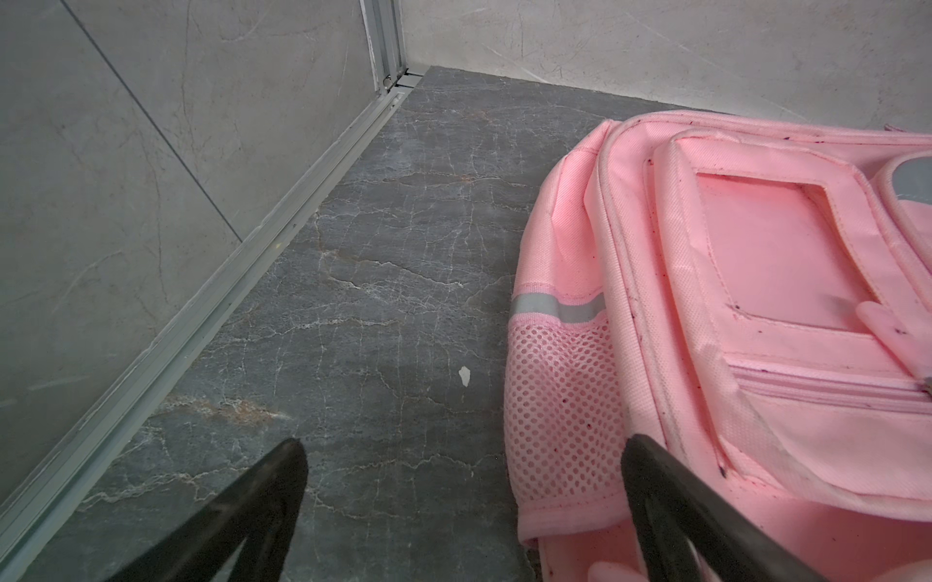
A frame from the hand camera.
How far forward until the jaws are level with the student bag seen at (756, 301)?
0.065 meters
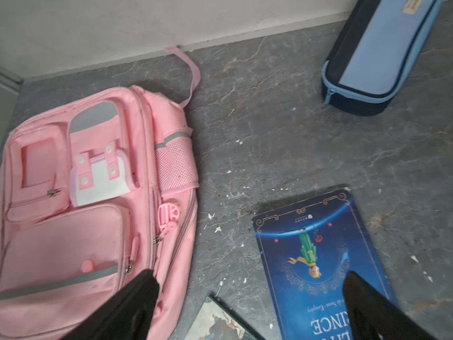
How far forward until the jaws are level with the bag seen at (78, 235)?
0.148 meters
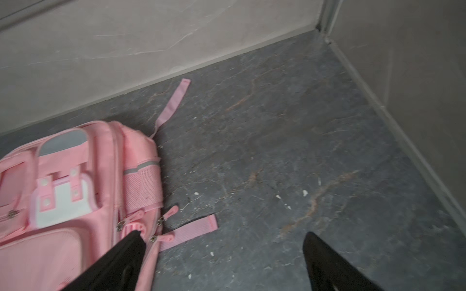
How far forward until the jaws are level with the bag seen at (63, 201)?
0.155 meters
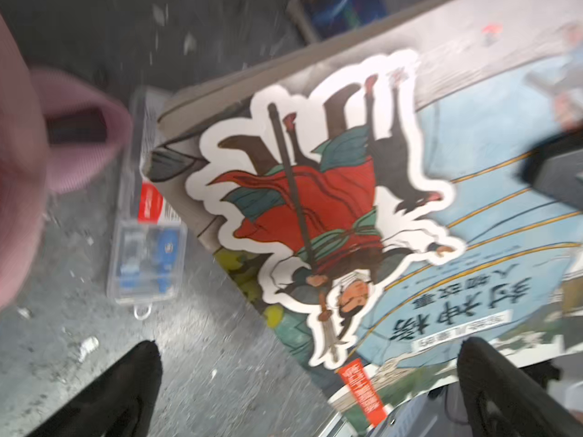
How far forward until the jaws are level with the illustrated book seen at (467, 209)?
0.037 meters
